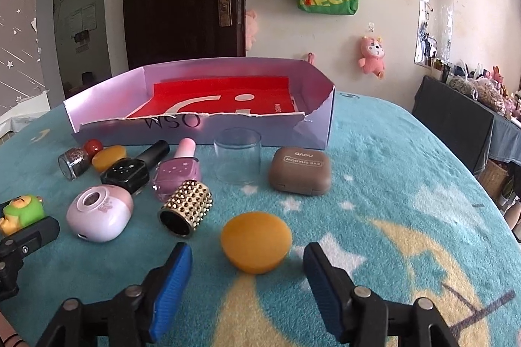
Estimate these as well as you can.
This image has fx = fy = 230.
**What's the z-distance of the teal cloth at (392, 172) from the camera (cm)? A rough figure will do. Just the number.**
19

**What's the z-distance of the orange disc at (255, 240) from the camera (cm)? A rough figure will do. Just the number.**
11

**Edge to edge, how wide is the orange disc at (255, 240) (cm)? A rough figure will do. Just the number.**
4

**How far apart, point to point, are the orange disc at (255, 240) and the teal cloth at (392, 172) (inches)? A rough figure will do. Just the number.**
6

